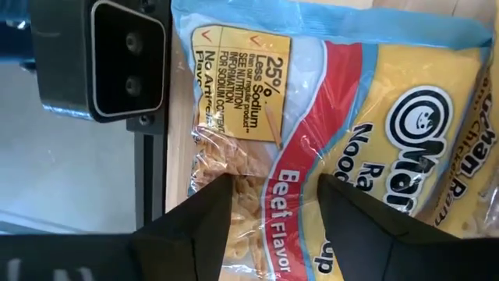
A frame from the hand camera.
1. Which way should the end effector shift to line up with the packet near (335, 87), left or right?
For the packet near (335, 87), it's right.
